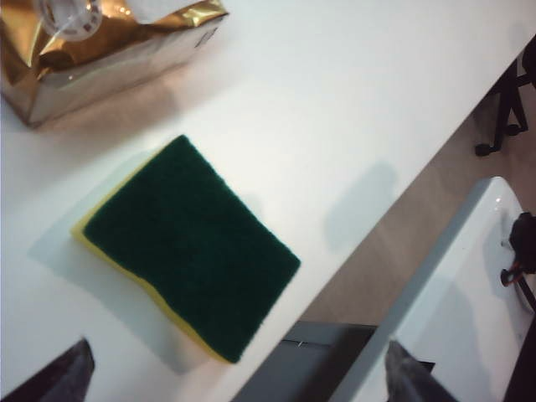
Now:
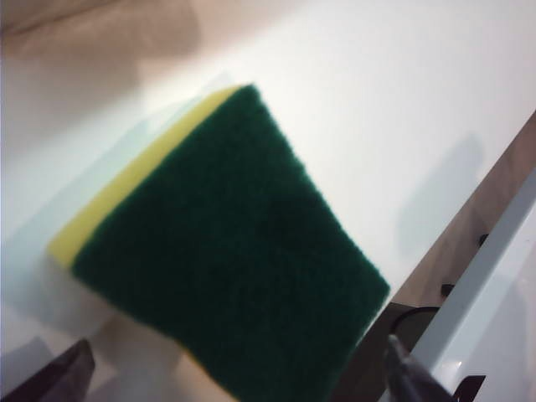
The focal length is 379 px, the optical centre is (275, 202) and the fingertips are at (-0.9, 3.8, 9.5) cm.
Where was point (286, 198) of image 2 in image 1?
[211, 198]
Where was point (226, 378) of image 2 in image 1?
[180, 308]
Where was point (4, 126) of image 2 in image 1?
[43, 168]
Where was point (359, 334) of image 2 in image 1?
[279, 291]
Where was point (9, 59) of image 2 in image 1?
[48, 133]
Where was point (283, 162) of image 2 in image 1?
[209, 178]
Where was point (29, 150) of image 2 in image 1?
[56, 181]
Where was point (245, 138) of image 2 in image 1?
[182, 164]
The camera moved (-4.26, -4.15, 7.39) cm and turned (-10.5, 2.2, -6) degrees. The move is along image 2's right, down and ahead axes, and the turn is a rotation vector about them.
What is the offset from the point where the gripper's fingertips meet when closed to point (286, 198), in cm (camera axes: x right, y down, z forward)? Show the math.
In image 1: (211, 198)
Lens distortion: small
Without the rotation = (211, 198) rotated by (10.5, -2.2, 6) degrees = (199, 120)
Shift in x = 199 − 286 = -87 px
Pixels from centre = 199 − 275 = -76 px
Depth = (focal length × move right − pixels from centre × move ahead) / shift = (379 × (-4.26) − (-76) × 7.39) / (-87) = (-1614.54 − (-561.64)) / (-87) = -1052.9 / (-87) = 12.1 cm
Right of the camera = (x − centre x) × depth / focal length = (286 − 275) × 12.1 / 379 = 0.4 cm
Down from the camera = (y − centre y) × depth / focal length = (198 − 202) × 12.1 / 379 = -0.1 cm
From the fingertips = (right, down, depth) − fingertips = (0.4, -0.1, 12.1) − (-0.9, 3.8, 9.5) = (1.3, -3.9, 2.6) cm
Between the fingers? no
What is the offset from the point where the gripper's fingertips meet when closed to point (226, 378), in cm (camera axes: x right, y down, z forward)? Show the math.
In image 1: (180, 308)
Lens distortion: small
Without the rotation = (180, 308) rotated by (10.5, -2.2, 6) degrees = (161, 226)
Shift in y = 226 − 378 = -152 px
Pixels from centre = 226 − 202 = 24 px
Depth = (focal length × move down − pixels from centre × move ahead) / shift = (379 × (-4.15) − 24 × 7.39) / (-152) = (-1572.85 − 177.36) / (-152) = -1750.21 / (-152) = 11.5 cm
Right of the camera = (x − centre x) × depth / focal length = (226 − 275) × 11.5 / 379 = -1.5 cm
Down from the camera = (y − centre y) × depth / focal length = (378 − 202) × 11.5 / 379 = 5.3 cm
From the fingertips = (right, down, depth) − fingertips = (-1.5, 5.3, 11.5) − (-0.9, 3.8, 9.5) = (-0.6, 1.5, 2.0) cm
Between the fingers? no
